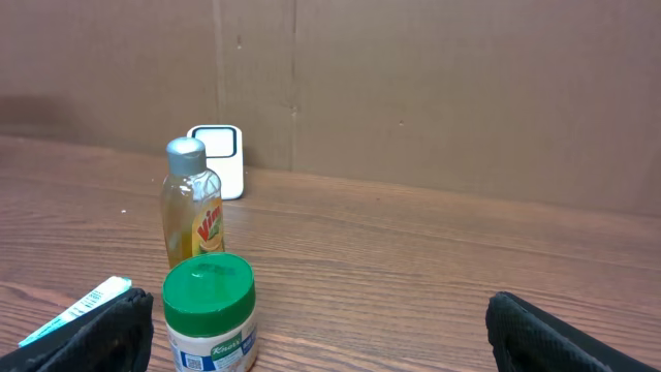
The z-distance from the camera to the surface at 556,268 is 16.6in.
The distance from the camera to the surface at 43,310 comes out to 12.4in.
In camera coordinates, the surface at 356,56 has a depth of 21.5in.
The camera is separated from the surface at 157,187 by 22.0in.
